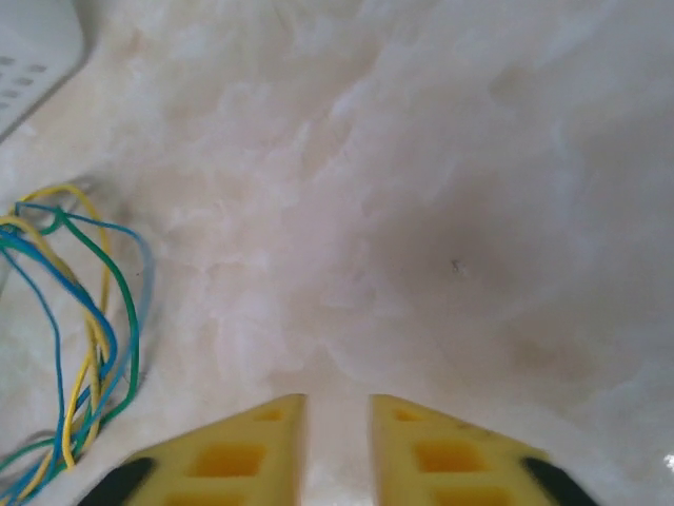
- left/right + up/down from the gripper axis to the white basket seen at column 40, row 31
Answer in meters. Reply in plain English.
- To center the white basket seen at column 40, row 31 on the tool axis, the gripper moves 0.13 meters left and 0.08 meters up.
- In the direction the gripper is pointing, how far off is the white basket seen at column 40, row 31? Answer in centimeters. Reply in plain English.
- In the gripper's forward direction, the gap from the tips to the white basket seen at column 40, row 31 measures 13 centimeters.
